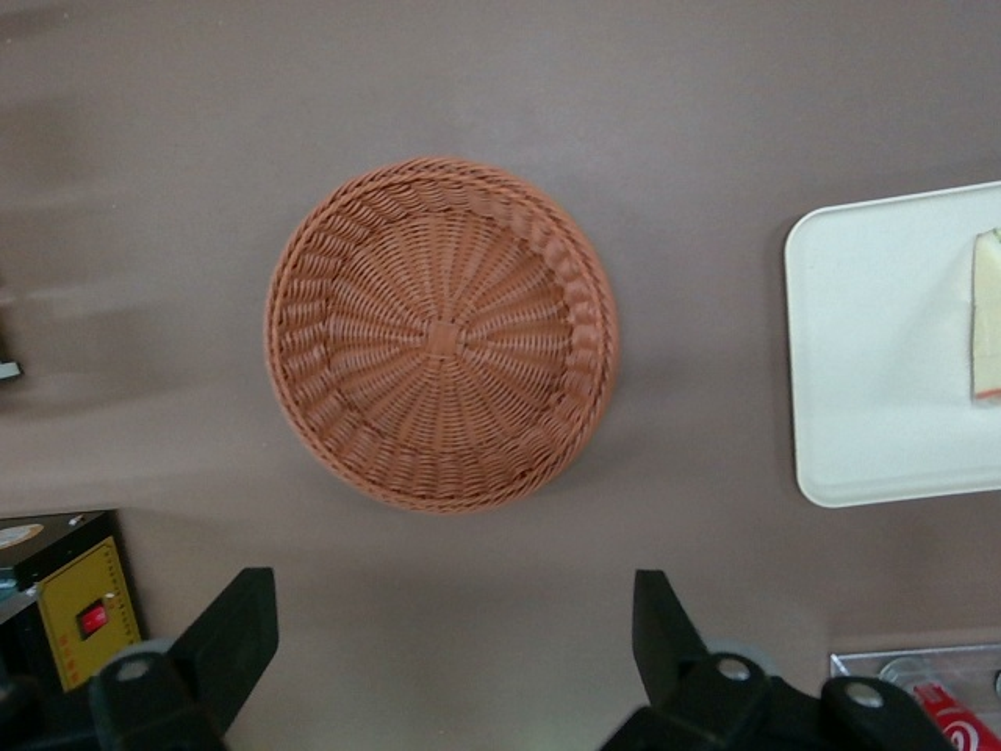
the round reddish-brown wicker basket width, estimated ... 28.9 centimeters.
camera-to-cream rectangular tray seen at column 887, row 421 distance ... 53.8 centimeters.
the round reddish-brown wicker basket camera distance ... 53.7 centimeters.
